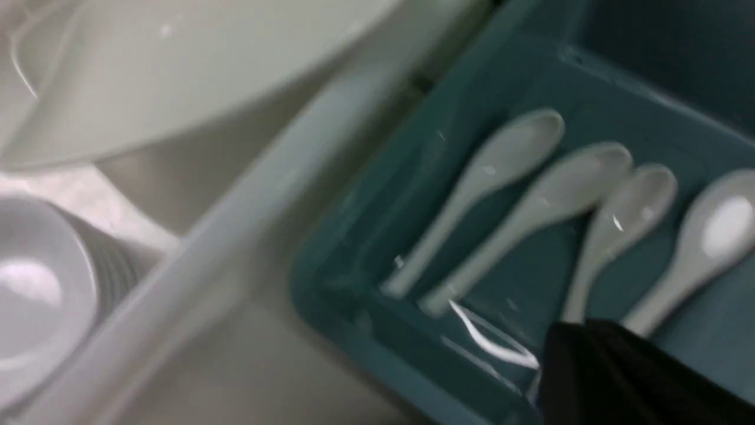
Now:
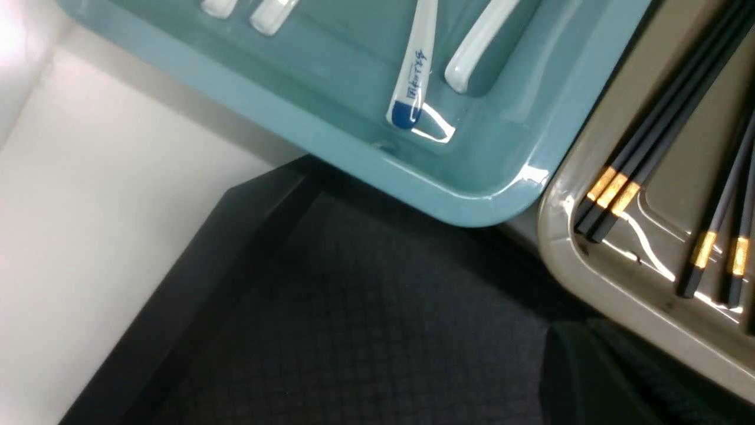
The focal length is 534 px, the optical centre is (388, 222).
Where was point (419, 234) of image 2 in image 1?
out of view
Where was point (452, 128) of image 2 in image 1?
out of view
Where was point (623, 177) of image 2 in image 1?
out of view
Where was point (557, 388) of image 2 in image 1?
on the gripper
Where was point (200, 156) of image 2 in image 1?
out of view
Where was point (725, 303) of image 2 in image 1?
out of view
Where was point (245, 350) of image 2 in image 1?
out of view
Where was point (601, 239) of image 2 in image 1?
out of view
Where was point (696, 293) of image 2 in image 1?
out of view
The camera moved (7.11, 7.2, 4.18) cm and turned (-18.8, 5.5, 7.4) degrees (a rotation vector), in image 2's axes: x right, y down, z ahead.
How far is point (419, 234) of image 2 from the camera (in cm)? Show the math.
Match in image 1: out of view, so can't triangulate
Estimated depth ≈ 30.6 cm
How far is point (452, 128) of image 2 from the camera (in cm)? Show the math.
Match in image 1: out of view, so can't triangulate
Estimated depth ≈ 30.5 cm
